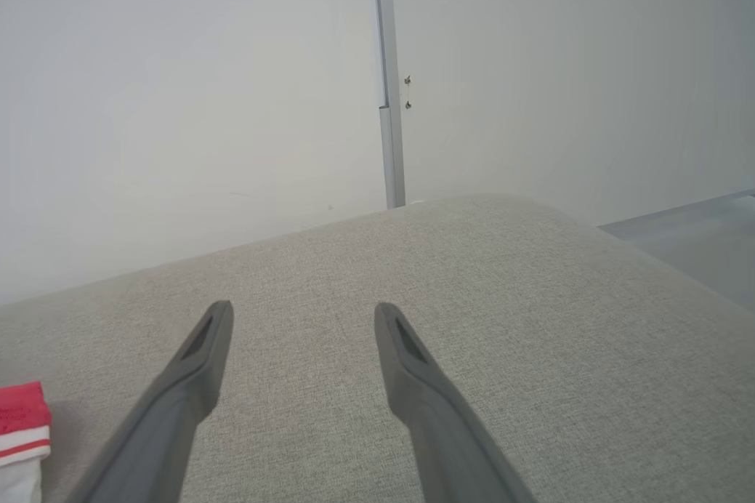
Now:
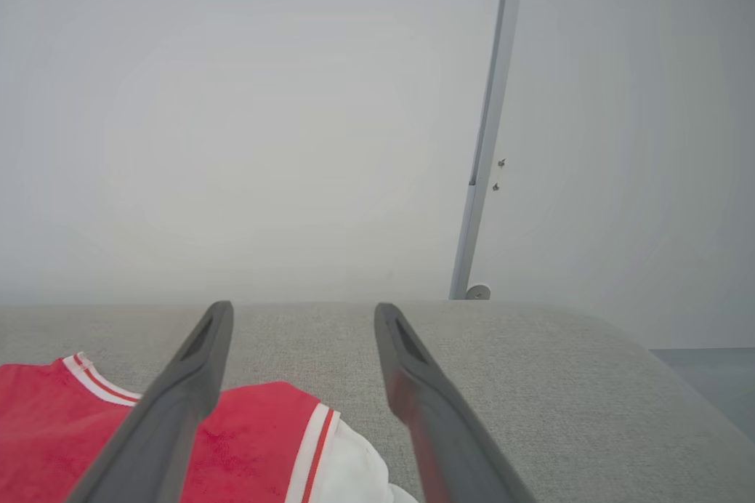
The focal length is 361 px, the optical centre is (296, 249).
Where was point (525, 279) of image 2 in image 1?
[454, 187]
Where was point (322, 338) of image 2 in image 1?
[266, 259]
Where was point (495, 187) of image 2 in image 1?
[408, 105]
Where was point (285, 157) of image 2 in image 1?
[205, 113]
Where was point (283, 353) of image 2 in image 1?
[231, 277]
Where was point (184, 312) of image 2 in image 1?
[136, 272]
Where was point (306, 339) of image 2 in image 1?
[251, 262]
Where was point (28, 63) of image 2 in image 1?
out of view
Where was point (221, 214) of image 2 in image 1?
[157, 183]
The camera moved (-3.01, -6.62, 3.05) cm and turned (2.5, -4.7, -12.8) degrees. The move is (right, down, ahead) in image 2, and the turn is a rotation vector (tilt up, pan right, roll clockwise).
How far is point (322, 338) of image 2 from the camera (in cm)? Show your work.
Same point in image 1: (266, 259)
Lens distortion: small
With the camera's turn undone = (266, 259) rotated by (-2.5, 4.7, 12.8) degrees = (292, 271)
Parallax in y = 271 - 338 = -67 px
Pixels from centre = 271 - 249 = 22 px
Depth = (focal length · move down - pixels from centre · move ahead) / parallax = (361 · (-6.62) - 22 · 3.05) / (-67) = (-2389.82 - 67.1) / (-67) = -2456.92 / (-67) = 36.7 cm
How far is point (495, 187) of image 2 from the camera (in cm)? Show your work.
Same point in image 1: (408, 105)
Lens distortion: small
With the camera's turn undone = (408, 105) rotated by (-2.5, 4.7, 12.8) degrees = (468, 150)
Parallax in y = 150 - 187 = -37 px
Pixels from centre = 150 - 249 = -99 px
Depth = (focal length · move down - pixels from centre · move ahead) / parallax = (361 · (-6.62) - (-99) · 3.05) / (-37) = (-2389.82 - (-301.95)) / (-37) = -2087.87 / (-37) = 56.4 cm
